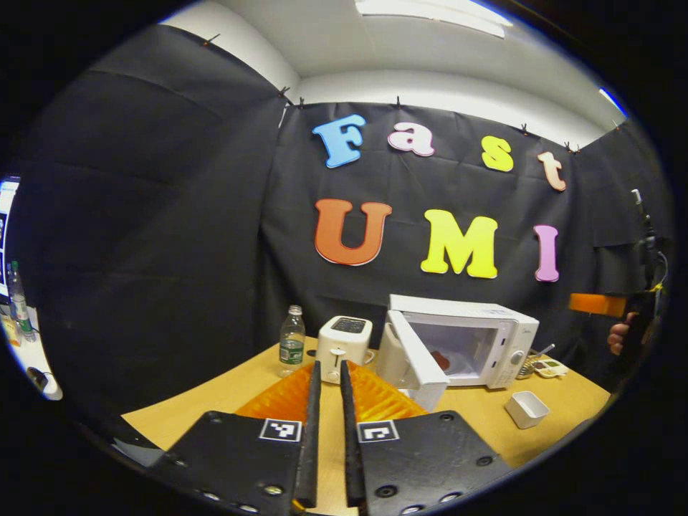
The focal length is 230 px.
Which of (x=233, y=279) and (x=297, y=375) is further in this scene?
(x=233, y=279)

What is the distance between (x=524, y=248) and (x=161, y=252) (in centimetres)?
146.5

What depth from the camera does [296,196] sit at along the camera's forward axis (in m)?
0.987

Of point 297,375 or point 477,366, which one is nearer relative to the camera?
point 297,375

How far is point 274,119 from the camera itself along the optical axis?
95.2 cm

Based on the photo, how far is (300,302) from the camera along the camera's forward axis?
94.7 centimetres

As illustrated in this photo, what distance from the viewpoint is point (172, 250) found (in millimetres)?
609

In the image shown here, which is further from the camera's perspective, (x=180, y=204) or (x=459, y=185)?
(x=459, y=185)

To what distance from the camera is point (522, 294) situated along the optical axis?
2.665 feet

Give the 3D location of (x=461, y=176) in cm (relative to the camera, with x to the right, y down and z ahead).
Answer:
(55.4, -43.3, 91.2)

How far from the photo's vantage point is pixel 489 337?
1.617ft

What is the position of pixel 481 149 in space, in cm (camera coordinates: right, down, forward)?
(71.4, -64.0, 90.5)

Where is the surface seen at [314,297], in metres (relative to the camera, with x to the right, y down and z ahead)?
(-0.122, 0.190, 0.945)

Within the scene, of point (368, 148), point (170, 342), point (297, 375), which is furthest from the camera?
point (368, 148)

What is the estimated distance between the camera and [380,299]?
2.984ft

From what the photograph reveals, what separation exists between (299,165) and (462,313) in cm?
97.4

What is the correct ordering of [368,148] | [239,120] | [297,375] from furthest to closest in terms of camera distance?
[368,148]
[239,120]
[297,375]

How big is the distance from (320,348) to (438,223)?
73.7 cm

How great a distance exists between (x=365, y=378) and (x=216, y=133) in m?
1.001

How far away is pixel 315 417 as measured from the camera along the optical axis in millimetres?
76

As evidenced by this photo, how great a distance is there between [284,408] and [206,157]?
0.925 m

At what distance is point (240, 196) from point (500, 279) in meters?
1.193

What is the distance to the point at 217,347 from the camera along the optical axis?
0.767m
